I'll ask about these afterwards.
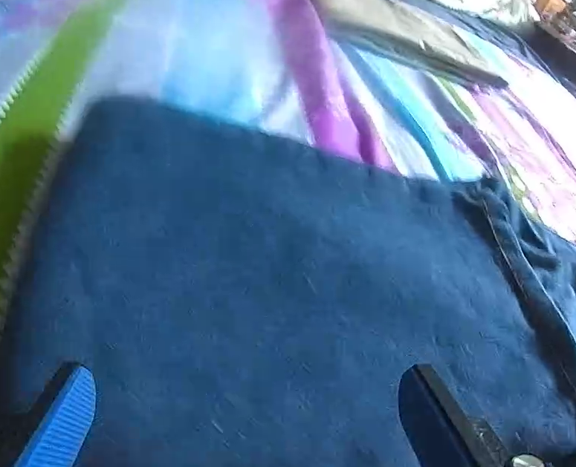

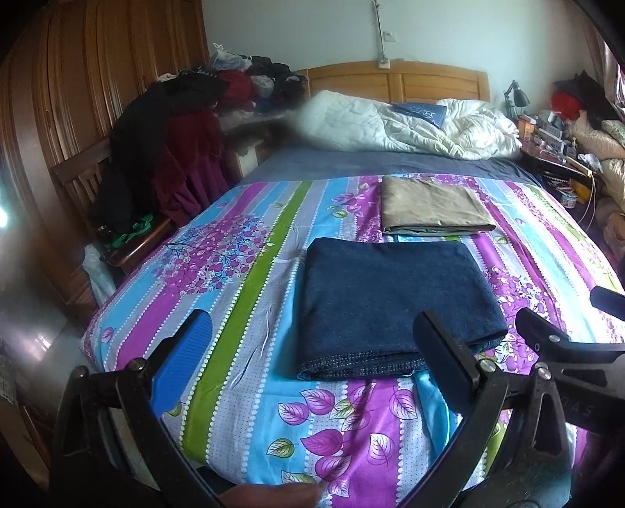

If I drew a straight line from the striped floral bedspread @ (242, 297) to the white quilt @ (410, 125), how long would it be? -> 46.9 inches
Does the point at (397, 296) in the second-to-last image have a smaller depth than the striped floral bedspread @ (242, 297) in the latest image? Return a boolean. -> True
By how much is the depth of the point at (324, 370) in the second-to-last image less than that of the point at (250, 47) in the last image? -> 49.8 inches
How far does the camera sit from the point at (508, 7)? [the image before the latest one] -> 49.8 inches
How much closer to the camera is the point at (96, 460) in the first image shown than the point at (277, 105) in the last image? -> 52.7 inches
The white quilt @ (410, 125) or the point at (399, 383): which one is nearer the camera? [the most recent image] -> The point at (399, 383)
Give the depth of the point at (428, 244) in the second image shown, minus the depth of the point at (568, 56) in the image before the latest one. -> -30.2 inches
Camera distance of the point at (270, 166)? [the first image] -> 10.9 inches
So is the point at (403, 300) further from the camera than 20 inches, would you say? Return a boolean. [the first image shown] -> False
